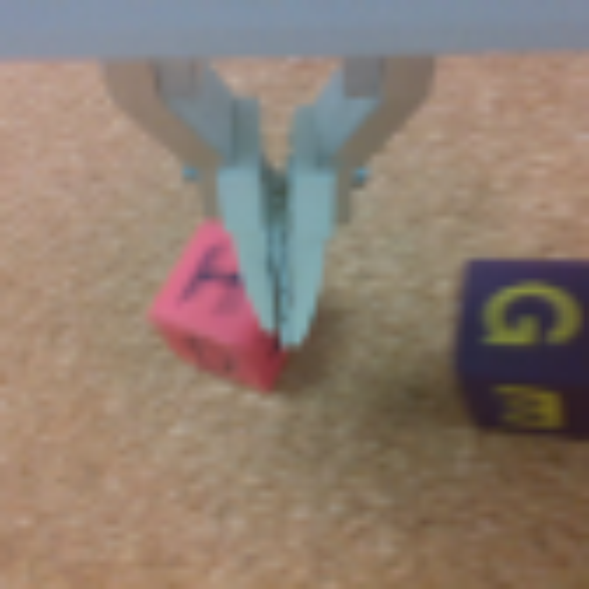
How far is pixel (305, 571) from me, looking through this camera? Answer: Its depth is about 20.2 centimetres.
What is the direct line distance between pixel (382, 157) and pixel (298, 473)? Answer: It's about 12.1 centimetres.
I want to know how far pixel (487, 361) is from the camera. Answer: Approximately 17.8 centimetres.
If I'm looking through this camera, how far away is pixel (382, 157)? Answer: Looks like 27.3 centimetres.
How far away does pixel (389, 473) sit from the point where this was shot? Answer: About 21.0 centimetres from the camera.
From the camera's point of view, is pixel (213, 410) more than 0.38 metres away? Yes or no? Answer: no
